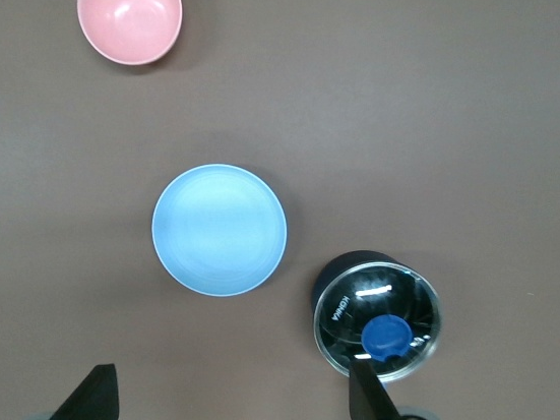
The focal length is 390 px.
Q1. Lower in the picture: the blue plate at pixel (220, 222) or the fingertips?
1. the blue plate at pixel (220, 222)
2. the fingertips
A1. 2

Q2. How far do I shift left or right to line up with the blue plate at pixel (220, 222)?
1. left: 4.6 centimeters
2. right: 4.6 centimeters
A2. 1

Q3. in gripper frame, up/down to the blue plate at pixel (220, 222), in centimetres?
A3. up: 1.5 centimeters

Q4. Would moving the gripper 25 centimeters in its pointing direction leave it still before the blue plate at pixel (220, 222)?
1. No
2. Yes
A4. 2

